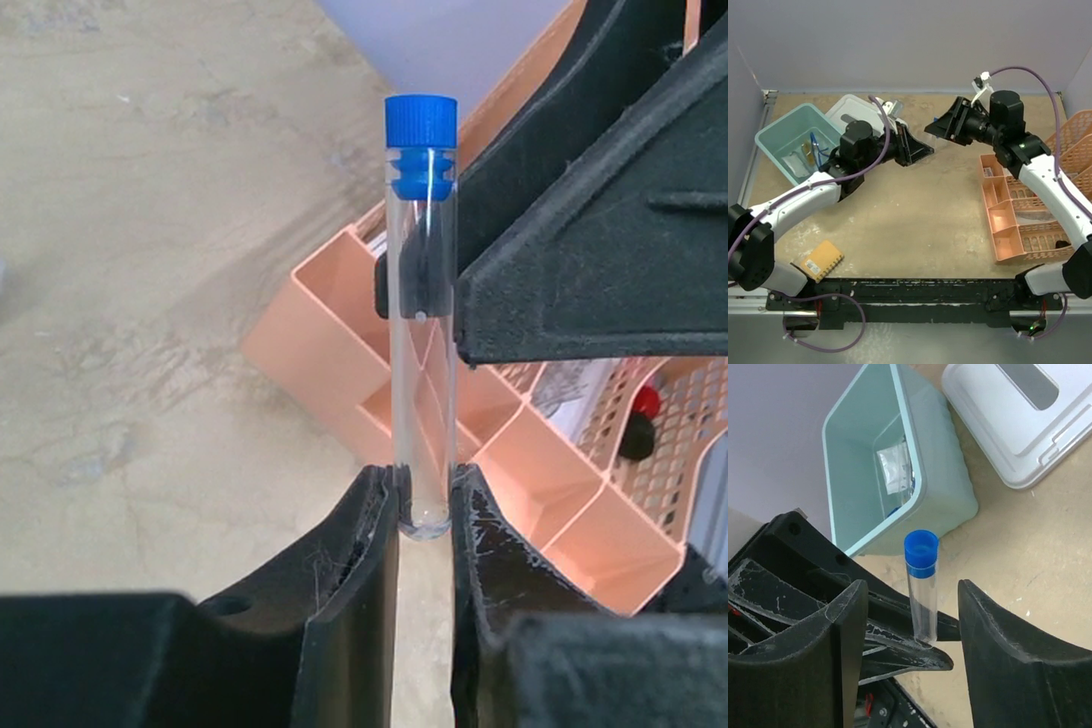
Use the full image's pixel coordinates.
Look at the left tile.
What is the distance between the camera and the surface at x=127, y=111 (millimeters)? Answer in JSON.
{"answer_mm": 498}
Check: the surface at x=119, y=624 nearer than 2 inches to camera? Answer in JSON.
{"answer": true}
